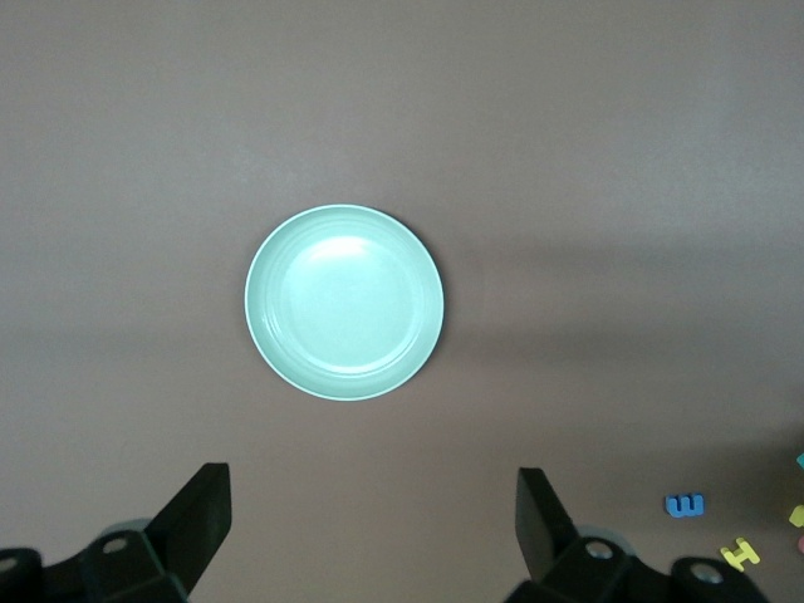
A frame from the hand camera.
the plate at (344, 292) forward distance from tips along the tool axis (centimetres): 34.6
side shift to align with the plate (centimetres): left by 5.3
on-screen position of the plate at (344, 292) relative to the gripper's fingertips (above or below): above
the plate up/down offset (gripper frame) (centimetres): up by 4.7
